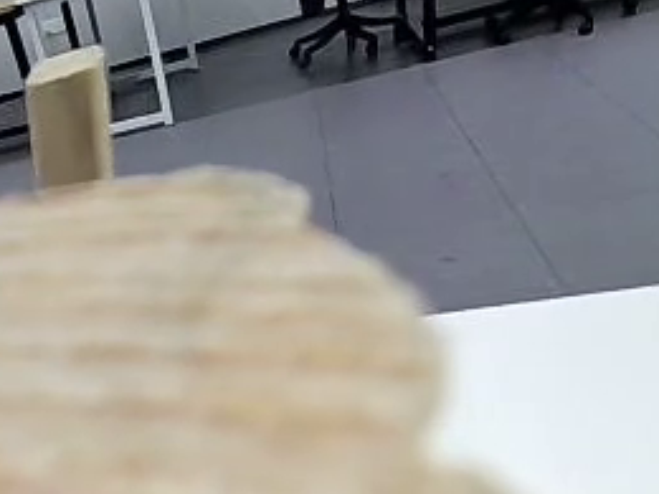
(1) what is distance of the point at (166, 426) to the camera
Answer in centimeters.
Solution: around 5.6cm
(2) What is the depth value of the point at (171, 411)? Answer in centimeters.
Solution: around 5.8cm
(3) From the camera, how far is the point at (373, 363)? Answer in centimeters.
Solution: around 6.5cm
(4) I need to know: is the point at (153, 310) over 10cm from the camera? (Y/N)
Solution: N
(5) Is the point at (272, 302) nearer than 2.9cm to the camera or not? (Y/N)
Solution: N
